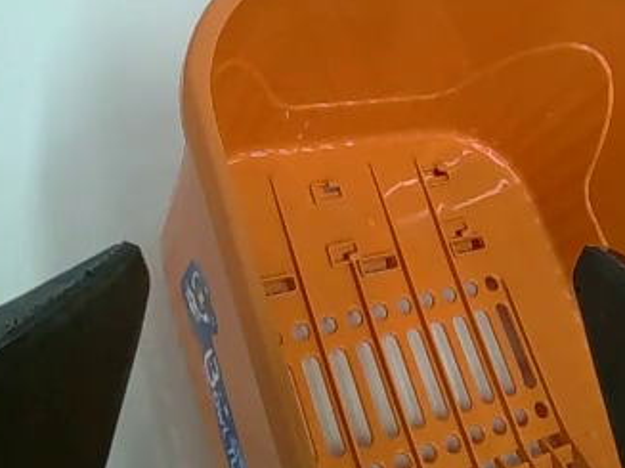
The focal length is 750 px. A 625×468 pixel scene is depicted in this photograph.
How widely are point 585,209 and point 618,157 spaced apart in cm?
4.1

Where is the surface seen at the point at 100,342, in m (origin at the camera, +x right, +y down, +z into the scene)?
(-0.035, 0.018, 0.129)

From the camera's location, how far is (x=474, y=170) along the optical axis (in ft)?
1.528

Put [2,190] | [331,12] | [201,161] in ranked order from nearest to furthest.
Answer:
[201,161] → [331,12] → [2,190]

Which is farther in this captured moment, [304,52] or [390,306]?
[390,306]

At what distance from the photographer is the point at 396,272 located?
0.422 m

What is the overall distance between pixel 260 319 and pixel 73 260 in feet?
0.579

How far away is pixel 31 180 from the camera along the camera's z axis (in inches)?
15.02

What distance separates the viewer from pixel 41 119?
39.6cm

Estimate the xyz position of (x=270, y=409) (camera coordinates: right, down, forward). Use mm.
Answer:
(-12, 51, 223)

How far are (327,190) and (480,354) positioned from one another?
12.7 centimetres

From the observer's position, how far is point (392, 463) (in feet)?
1.246

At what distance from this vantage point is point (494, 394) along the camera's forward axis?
41.5 centimetres

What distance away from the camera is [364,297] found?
16.11 inches

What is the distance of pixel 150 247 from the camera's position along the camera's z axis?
389mm

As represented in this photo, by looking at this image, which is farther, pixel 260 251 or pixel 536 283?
pixel 536 283

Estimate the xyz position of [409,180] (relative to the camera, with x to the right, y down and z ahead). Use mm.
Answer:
(59, -32, 445)

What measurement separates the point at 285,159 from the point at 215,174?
0.183 m

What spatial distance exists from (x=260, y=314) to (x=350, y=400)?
171 millimetres

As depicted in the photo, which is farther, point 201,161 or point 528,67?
point 528,67

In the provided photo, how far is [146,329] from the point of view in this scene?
1.223 ft

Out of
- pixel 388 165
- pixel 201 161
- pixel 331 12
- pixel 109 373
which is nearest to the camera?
pixel 109 373

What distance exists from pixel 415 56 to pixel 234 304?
19.7 centimetres
